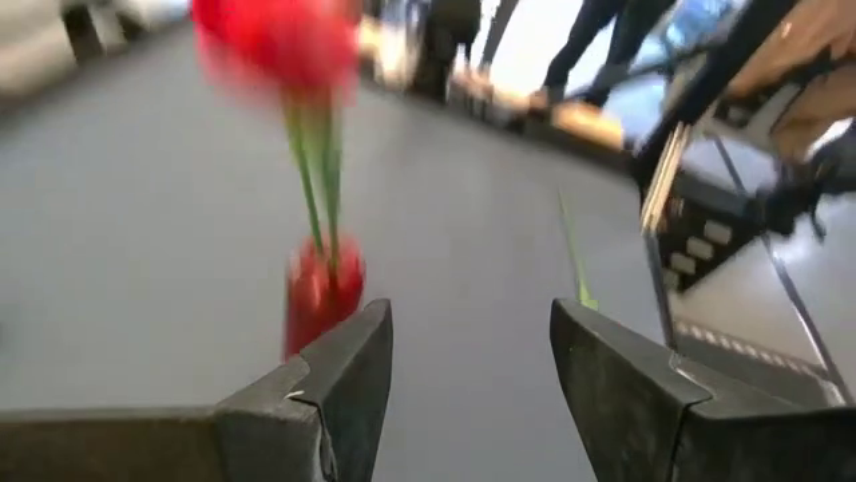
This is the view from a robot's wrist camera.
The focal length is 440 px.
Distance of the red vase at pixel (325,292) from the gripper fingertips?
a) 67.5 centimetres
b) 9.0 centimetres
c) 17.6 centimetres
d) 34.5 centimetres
c)
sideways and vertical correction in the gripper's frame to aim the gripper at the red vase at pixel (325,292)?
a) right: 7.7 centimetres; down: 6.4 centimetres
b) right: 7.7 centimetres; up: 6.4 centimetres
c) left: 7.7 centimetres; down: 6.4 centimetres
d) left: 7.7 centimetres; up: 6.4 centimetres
c)
